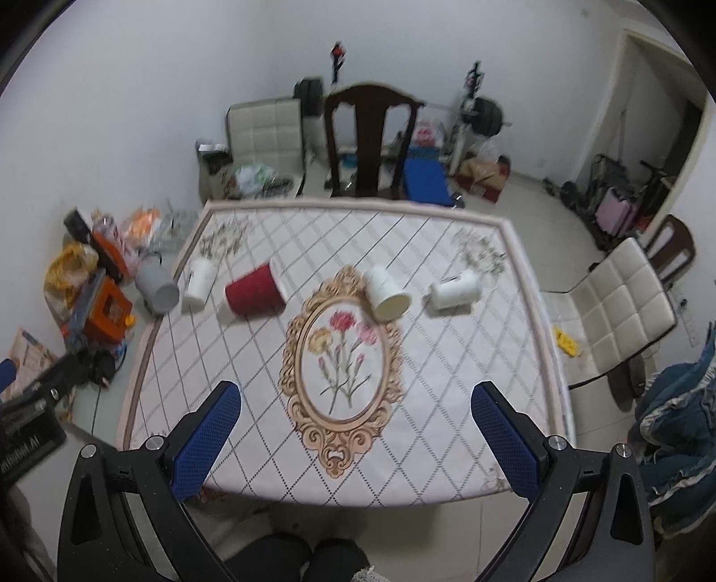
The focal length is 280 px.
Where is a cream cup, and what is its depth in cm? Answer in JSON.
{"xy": [385, 293], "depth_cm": 47.6}
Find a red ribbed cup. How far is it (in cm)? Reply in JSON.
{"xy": [254, 290], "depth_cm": 47.0}
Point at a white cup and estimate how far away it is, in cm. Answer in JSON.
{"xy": [198, 281], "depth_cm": 49.4}
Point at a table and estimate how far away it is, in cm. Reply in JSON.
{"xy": [447, 425], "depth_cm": 41.4}
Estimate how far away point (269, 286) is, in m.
0.47
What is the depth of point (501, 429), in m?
0.08
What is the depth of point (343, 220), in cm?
67.1
